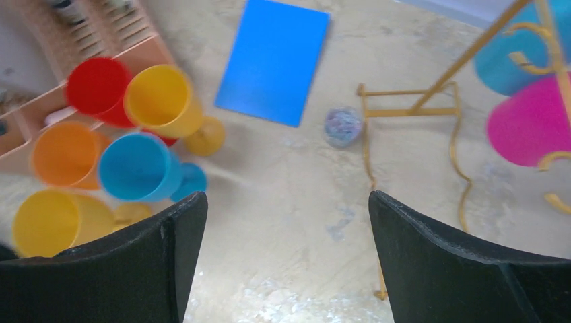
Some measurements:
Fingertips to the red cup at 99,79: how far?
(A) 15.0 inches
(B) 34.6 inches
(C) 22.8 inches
A
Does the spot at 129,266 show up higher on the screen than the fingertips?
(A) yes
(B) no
B
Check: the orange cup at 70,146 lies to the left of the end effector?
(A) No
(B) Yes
B
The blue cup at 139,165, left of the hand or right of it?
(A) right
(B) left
B
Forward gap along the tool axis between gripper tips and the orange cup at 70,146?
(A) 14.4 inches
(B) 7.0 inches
B
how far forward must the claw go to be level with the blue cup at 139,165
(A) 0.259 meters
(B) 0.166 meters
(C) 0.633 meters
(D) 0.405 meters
B
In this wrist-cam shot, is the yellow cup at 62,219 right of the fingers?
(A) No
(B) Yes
A
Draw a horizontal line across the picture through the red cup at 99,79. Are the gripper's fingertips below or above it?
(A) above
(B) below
B
